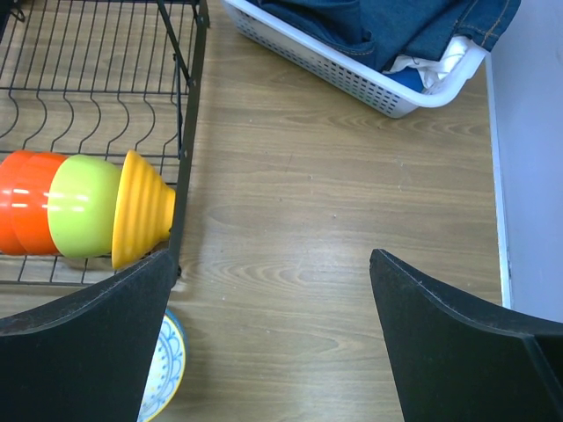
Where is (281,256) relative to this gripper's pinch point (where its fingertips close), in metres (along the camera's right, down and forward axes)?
(0.002, 0.033, 0.273)

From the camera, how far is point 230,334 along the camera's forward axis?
1.305 feet

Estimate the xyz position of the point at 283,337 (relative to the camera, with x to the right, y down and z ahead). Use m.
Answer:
(0.000, 0.144, 0.399)

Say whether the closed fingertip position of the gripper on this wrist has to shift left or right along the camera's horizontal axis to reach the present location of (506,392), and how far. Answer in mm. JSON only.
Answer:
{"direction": "right", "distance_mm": 46}

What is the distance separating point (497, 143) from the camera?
18.52 inches

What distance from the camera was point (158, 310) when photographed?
0.132 metres

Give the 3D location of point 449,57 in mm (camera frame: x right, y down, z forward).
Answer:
(187, -175, 386)

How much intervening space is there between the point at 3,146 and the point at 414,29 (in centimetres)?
53.0

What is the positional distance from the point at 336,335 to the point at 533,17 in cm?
47.2

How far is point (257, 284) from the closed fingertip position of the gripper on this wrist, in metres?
0.273

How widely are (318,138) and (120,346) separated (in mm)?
400

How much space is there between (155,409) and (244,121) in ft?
1.146

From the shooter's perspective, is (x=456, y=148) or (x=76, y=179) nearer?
(x=76, y=179)

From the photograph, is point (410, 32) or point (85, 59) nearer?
point (410, 32)

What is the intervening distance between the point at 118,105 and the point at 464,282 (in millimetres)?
507

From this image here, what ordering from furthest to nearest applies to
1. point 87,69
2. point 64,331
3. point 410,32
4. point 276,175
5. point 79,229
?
1. point 87,69
2. point 276,175
3. point 410,32
4. point 79,229
5. point 64,331

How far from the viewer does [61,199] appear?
31.5 centimetres

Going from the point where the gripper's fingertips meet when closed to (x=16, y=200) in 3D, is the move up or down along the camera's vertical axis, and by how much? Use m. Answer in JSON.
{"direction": "up", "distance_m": 0.031}

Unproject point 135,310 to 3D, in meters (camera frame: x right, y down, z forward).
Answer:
(-0.048, 0.032, 0.111)

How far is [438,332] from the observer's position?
0.277 feet

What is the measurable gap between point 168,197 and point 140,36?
0.970ft

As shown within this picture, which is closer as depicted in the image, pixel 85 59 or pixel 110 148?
pixel 110 148

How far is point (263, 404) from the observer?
380 mm

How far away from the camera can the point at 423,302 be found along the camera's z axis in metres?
0.093

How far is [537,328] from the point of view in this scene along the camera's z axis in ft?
0.208

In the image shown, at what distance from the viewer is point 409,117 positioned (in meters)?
0.477

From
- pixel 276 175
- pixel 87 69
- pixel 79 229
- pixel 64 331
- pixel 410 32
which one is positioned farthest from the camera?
pixel 87 69
